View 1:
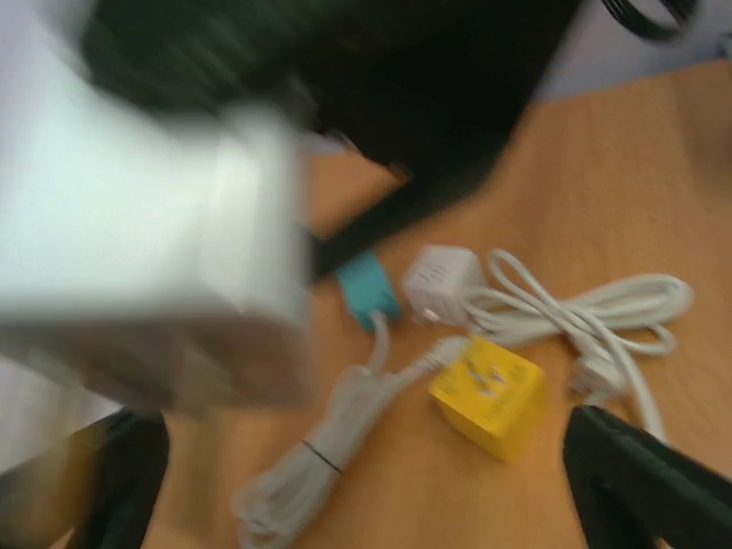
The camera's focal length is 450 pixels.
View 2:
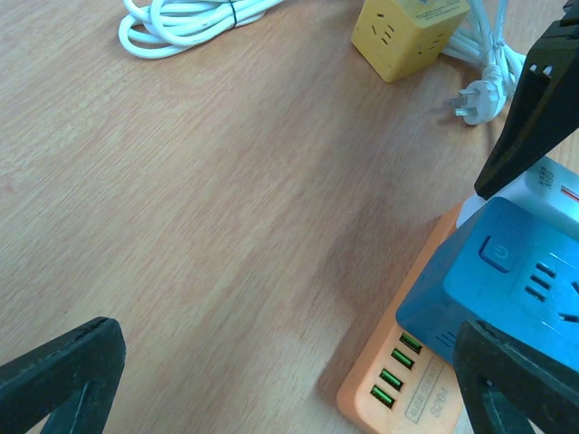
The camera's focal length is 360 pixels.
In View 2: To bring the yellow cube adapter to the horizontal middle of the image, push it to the left.
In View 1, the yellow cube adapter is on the right.
